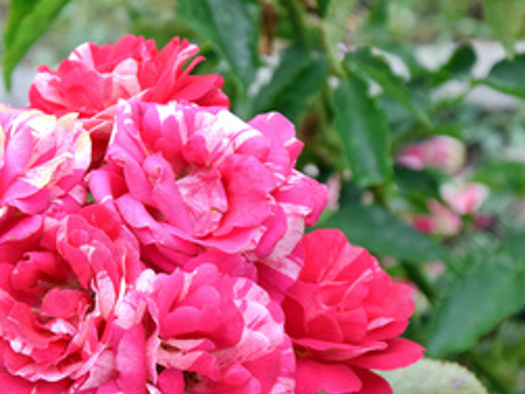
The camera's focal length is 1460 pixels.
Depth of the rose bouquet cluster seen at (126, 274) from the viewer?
approximately 44.0 cm
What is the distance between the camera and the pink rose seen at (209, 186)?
approximately 45.8 cm
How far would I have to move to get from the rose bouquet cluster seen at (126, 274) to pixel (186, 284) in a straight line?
approximately 1.9 cm
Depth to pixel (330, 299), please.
approximately 46.2 cm
